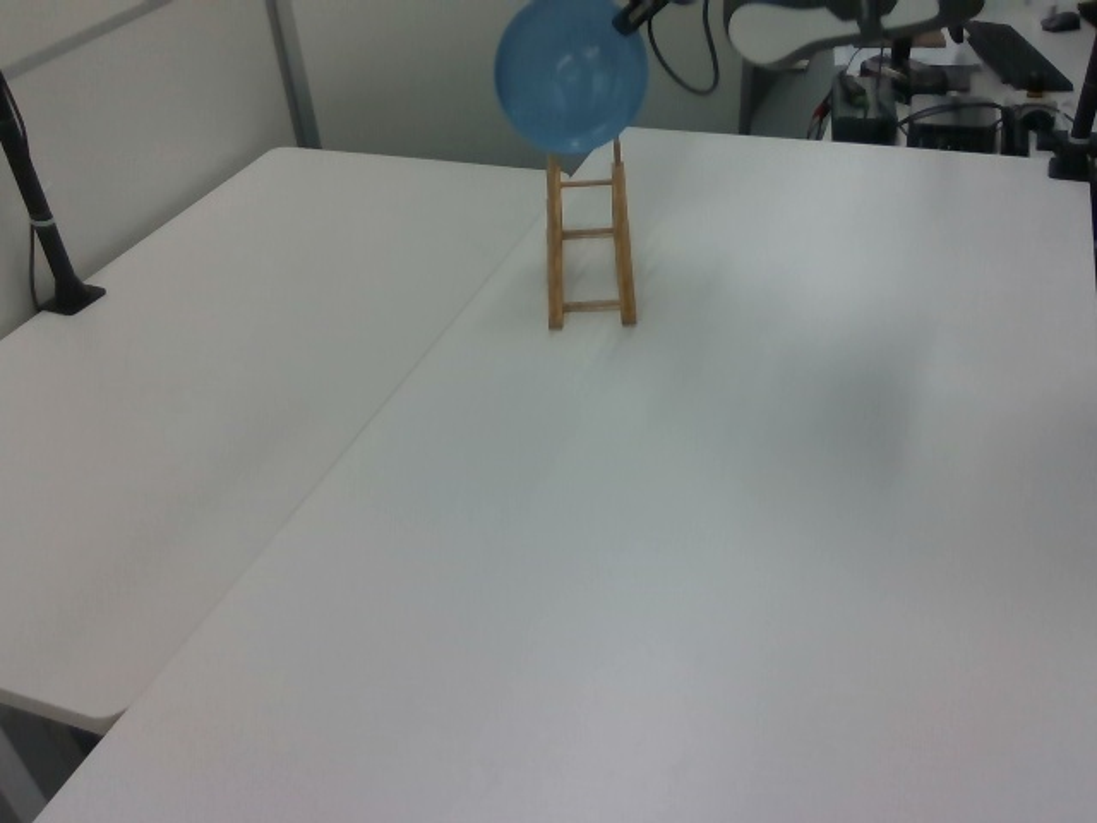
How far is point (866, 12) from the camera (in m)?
0.984
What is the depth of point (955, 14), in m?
0.951
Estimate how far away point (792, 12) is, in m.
1.019
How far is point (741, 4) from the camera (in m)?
1.045
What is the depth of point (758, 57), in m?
1.070
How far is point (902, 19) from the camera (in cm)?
97.4
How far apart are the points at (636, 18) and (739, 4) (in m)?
0.209
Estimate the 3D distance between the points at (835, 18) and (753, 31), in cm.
8.3
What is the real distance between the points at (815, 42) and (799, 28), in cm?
2.1
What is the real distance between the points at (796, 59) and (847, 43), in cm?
5.7
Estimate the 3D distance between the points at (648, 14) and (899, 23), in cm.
37.4
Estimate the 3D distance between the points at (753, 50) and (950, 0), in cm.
19.7
